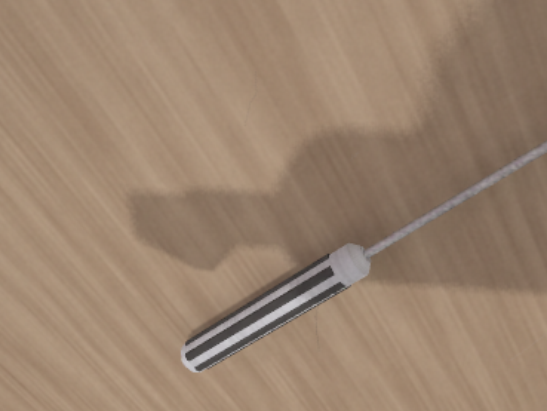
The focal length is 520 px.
Could you estimate how far the surface at 495,204 is from the camera? Use centimetres. Digits only.

15.1

Find the depth of the surface at 277,241. Use centimetres. Digits only.

16.8

Which one's further back, the surface at 8,388 or the screwdriver seen at 331,275?

surface at 8,388

Tell me if the surface at 252,235 is nearer to the camera than 30 cm. (yes/no)

Yes

What is the depth value of the surface at 412,270? Use centimetres. Digits only.

16.6

